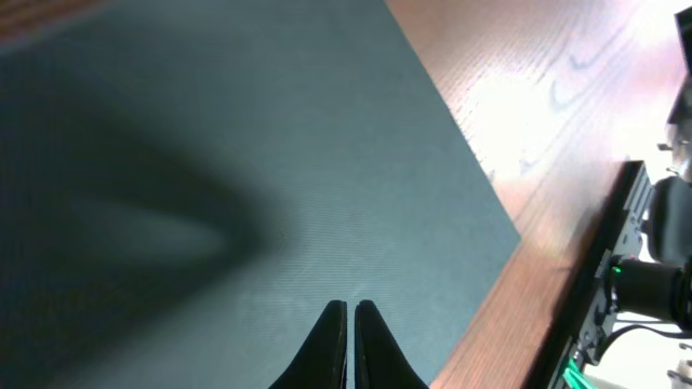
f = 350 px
In terms of distance to the camera, between pixel (71, 166) and pixel (457, 22) the larger belongs to pixel (457, 22).
Between pixel (646, 53) and pixel (190, 96), the more distant from the lens is pixel (646, 53).
The depth at pixel (590, 343) is 39 centimeters.
The nearer to the camera, of pixel (602, 38) and pixel (448, 61), is pixel (448, 61).
From pixel (448, 61) to pixel (190, 96) it is 23 centimeters.
